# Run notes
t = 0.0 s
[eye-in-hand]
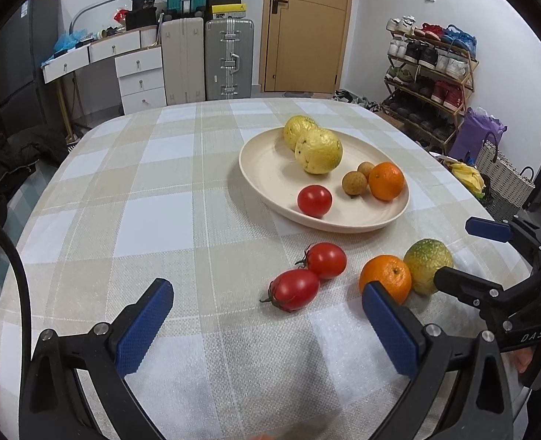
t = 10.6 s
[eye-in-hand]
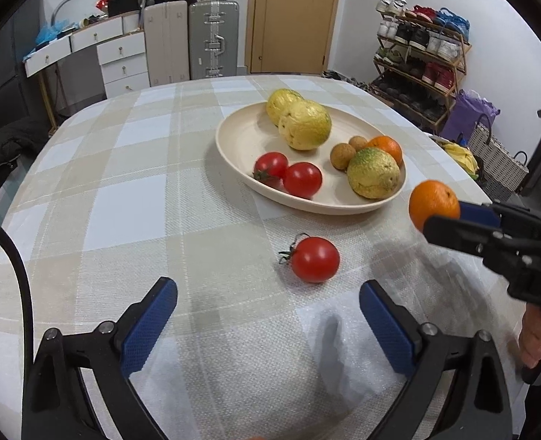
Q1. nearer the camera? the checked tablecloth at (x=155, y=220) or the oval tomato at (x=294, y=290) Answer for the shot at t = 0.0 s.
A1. From the camera's viewpoint, the closer of the checked tablecloth at (x=155, y=220) and the oval tomato at (x=294, y=290) is the oval tomato.

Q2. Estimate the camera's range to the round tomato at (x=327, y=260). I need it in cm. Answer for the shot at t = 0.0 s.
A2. The round tomato at (x=327, y=260) is at a depth of 18.6 centimeters.

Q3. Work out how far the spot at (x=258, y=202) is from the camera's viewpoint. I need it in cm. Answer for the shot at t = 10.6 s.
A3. Judging by eye, the spot at (x=258, y=202) is 22.2 centimeters from the camera.

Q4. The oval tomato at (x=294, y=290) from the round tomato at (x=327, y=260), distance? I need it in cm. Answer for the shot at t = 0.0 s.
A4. The Euclidean distance from the oval tomato at (x=294, y=290) to the round tomato at (x=327, y=260) measures 4.0 centimeters.

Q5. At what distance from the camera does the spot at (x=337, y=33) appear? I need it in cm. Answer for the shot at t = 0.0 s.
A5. The image puts the spot at (x=337, y=33) at a depth of 205.3 centimeters.

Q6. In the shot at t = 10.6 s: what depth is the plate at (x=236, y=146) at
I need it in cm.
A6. Measured from the camera, the plate at (x=236, y=146) is 26.8 centimeters away.

